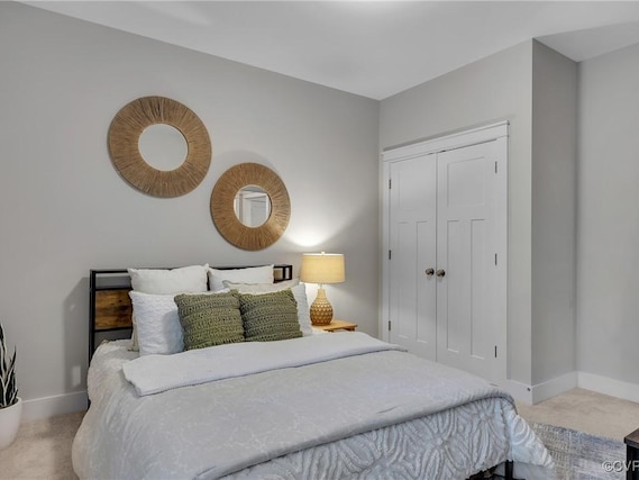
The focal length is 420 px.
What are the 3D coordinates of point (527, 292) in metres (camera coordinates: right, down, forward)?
(1.57, 0.40, 3.22)

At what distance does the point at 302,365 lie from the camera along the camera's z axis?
213 cm

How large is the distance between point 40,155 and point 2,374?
1398 mm

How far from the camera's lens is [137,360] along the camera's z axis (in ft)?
6.92

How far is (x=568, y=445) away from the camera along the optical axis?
2498 mm

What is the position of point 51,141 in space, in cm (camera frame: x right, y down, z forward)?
(-182, -67, 284)

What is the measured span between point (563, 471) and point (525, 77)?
2.67 meters

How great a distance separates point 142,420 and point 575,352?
3.48 metres

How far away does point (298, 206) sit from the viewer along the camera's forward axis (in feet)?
13.1

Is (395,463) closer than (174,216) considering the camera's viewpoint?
Yes

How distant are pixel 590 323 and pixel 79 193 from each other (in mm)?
4083

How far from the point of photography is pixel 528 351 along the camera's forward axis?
321 centimetres

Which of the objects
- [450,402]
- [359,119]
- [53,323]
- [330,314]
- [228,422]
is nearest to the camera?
[228,422]

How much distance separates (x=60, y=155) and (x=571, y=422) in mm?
3891

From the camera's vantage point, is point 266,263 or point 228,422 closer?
point 228,422

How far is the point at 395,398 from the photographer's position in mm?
1730

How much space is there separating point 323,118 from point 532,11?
1.94 m

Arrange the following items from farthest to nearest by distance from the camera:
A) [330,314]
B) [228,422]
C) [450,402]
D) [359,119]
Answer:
[359,119] > [330,314] > [450,402] > [228,422]

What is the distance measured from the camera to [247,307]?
256 cm

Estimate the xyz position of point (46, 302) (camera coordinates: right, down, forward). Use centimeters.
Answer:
(-183, 42, 281)

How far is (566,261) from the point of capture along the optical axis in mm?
3523

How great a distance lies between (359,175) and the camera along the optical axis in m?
4.42

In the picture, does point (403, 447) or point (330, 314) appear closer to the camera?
point (403, 447)
